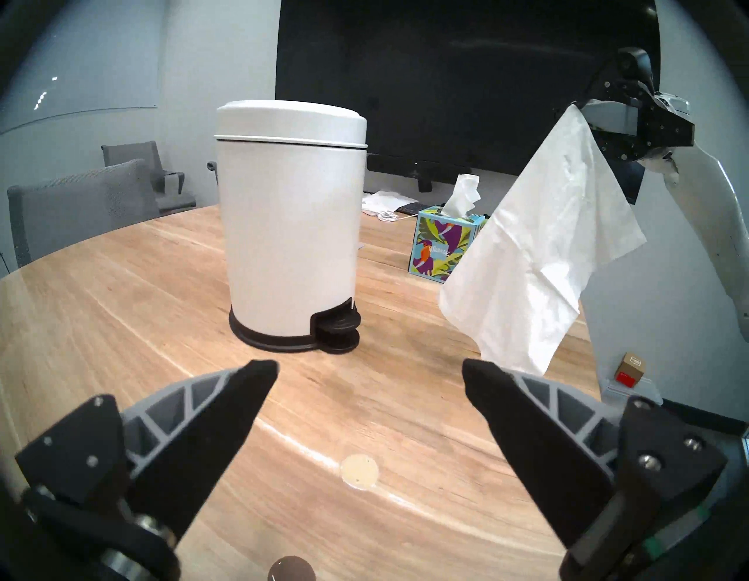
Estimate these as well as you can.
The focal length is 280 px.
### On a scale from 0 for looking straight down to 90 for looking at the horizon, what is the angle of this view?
About 62°.

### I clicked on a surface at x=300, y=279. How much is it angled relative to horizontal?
About 89°.

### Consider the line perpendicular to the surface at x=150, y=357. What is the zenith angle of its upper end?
About 0°.

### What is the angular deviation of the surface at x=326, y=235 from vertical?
About 1°.

